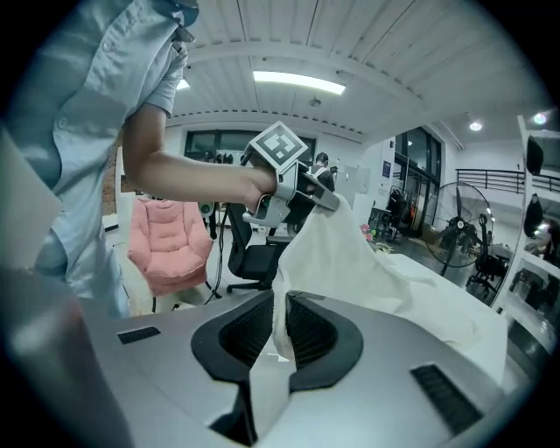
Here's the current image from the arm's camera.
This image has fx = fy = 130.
### quick check: the pink armchair near <171, 246> or the spot at <298, 133> closer to cam?
the pink armchair near <171, 246>

### In this picture, how far from the camera is the spot at <343, 134>? I need it in m.
2.71 m

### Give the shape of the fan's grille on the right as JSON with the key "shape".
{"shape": "round"}

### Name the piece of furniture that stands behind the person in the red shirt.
The person in front is wearing a light blue shirt, not a red one, and a padded armchair stands behind them.

### How far from the camera would you say the spot at <314, 152> is? I need it in m.
3.03 m

### Does the spot at <387, 209> lie beyond 1.5 m of the camera? Return a boolean.
true

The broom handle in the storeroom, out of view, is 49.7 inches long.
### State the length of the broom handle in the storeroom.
The broom handle in the storeroom is 49.7 inches long.

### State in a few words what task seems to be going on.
Handling a pale cloth with grippers

